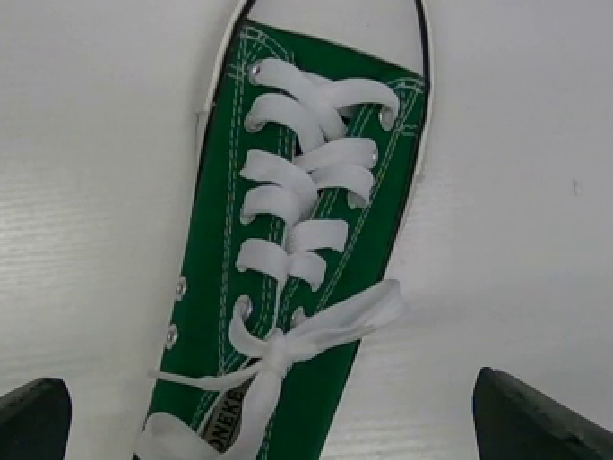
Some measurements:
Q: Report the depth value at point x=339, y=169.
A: Approx. 24.1 cm.
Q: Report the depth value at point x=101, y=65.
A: Approx. 29.2 cm.
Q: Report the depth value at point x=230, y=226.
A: Approx. 24.2 cm.
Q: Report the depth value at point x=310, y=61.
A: Approx. 25.8 cm.
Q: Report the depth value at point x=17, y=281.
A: Approx. 27.8 cm.
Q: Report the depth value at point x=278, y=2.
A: Approx. 30.6 cm.
